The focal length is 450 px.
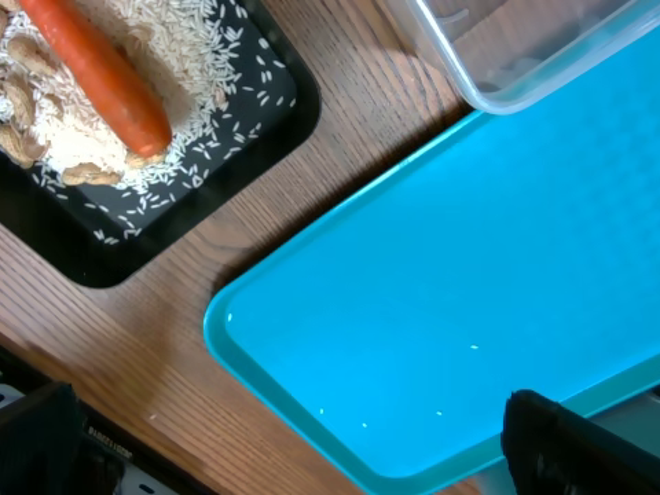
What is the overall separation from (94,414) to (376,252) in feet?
0.899

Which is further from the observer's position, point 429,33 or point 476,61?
point 476,61

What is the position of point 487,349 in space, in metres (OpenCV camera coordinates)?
(0.128, 0.084, 0.378)

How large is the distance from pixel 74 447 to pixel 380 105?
9.51 inches

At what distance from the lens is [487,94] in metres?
0.188

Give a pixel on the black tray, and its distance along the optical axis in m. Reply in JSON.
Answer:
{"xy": [169, 206], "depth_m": 0.284}

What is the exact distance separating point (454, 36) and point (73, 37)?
0.205 metres

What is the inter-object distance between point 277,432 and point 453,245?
0.749ft

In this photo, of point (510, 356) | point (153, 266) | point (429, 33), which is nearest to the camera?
point (429, 33)

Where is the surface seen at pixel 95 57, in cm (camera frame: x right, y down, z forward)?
(-11.7, -9.5, 21.3)

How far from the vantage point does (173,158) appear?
0.270 meters

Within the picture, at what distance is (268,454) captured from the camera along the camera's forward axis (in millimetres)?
412

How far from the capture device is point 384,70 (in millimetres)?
268

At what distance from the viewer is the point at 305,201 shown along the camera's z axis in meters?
0.300

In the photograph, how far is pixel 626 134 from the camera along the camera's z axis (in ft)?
1.001

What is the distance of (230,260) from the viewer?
1.026 feet

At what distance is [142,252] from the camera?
0.281 metres

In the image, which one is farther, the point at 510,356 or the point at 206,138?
the point at 510,356

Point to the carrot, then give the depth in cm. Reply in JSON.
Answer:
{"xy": [101, 69], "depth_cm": 21.4}
